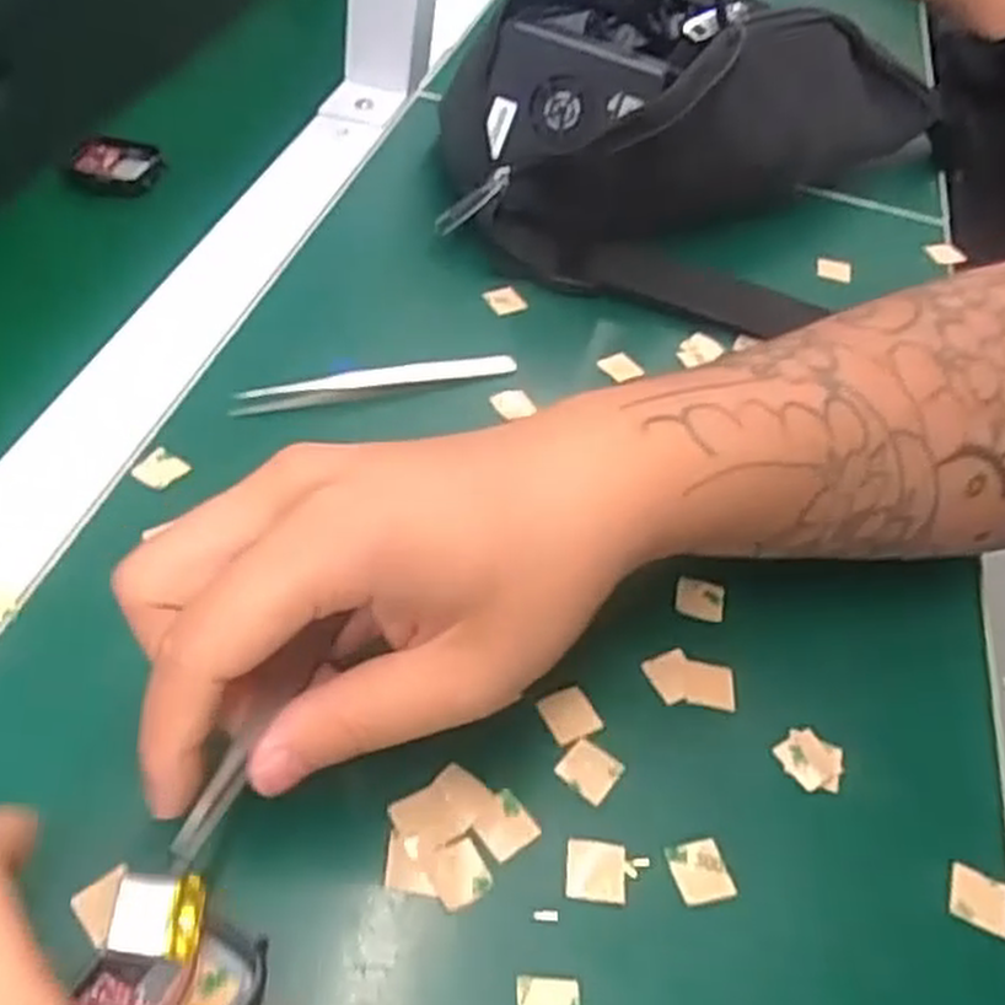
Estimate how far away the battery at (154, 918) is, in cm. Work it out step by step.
Opposite edges: (109, 919), (204, 919)
True span across the view ≈ 2.2 cm
Span in the image = 204 - 109 = 95 px
Focal length ≈ 980 px
Distance from the camera = focal length · true span / span in the image = 980 · 2.2 / 95 = 22.7 cm
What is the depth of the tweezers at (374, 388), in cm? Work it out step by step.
Opposite edges: (232, 406), (515, 360)
True span across the view ≈ 11.2 cm
Span in the image = √((515 - 232)² + (406 - 360)²) = 287 px
Distance from the camera = focal length · true span / span in the image = 980 · 11.2 / 287 = 38.2 cm
